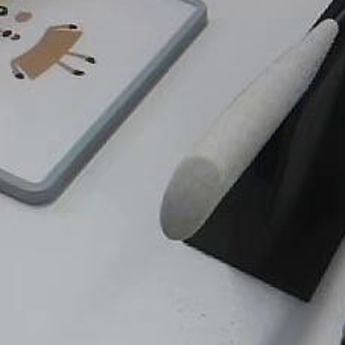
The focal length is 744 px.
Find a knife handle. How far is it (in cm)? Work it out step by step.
Location: (254, 124)
Endpoints: (225, 108), (266, 140)
Size in the image = √((266 − 225)² + (140 − 108)²) = 52 px
Real size ≈ 2.0 cm
Distance from the camera = focal length × real size ÷ size in the image = 744 × 2.0 ÷ 52 = 28.6 cm
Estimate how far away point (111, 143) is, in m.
0.47
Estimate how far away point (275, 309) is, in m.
0.40
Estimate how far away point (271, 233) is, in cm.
39.6
